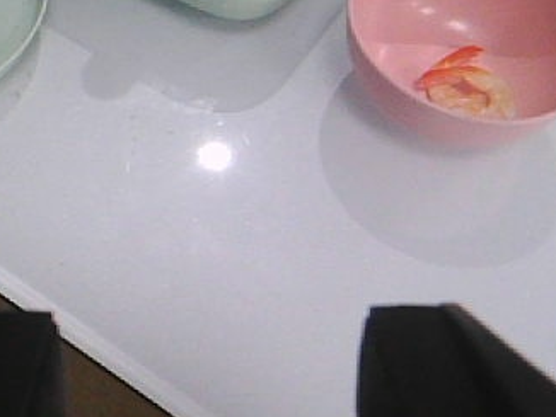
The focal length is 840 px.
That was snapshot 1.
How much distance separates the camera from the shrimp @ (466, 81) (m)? 0.480
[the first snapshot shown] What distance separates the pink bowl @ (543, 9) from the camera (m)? 0.486
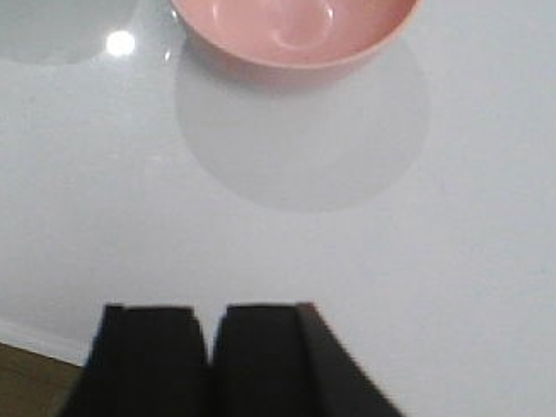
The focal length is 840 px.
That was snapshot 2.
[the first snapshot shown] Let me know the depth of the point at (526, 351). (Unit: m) 0.428
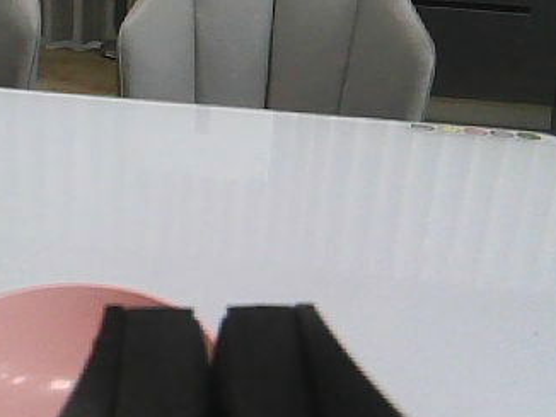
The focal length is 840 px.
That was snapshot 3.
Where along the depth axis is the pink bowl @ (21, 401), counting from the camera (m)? 0.408
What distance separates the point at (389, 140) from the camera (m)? 0.863
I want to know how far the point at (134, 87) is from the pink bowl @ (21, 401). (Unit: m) 0.890
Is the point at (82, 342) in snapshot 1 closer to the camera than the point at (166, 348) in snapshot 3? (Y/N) N.
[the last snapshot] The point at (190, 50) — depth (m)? 1.308
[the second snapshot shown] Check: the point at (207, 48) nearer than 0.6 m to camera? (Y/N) Y.
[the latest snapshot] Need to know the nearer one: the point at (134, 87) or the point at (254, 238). point at (254, 238)
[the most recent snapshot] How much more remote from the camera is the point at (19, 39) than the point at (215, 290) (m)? 0.679
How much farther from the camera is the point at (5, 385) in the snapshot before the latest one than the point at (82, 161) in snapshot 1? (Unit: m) 0.683
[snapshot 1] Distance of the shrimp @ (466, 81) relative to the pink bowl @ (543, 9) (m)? 0.060
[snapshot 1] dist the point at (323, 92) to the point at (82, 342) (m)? 0.201
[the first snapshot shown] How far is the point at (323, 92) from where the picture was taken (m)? 0.488
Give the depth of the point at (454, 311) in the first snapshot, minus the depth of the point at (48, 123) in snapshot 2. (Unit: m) -0.313
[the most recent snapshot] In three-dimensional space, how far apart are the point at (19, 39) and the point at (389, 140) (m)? 0.649
